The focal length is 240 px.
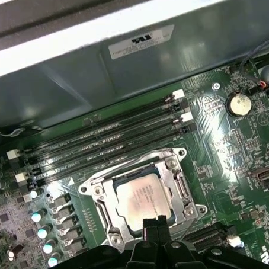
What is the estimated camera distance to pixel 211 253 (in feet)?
0.343

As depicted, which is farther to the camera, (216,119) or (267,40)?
(216,119)

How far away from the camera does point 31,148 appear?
21.0cm

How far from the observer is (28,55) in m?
0.066

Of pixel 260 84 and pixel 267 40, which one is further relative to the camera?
pixel 260 84

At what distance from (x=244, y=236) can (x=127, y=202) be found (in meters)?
0.114

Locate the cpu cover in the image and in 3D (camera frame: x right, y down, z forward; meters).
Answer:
(109, 180), at (-0.022, 0.041, 0.209)

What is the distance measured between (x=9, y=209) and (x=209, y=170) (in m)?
0.184

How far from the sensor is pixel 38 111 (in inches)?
6.61

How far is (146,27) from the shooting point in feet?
0.225

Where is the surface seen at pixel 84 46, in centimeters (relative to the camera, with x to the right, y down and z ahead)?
(-1.4, -2.5, 6.7)

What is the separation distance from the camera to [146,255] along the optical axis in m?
0.097

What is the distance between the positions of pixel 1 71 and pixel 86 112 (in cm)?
14.8

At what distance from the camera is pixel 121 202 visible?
206 millimetres

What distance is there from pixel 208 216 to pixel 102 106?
0.456 ft

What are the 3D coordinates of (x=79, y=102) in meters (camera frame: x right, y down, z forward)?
(-0.040, -0.024, 0.174)

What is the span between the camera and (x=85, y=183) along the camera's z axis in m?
0.211
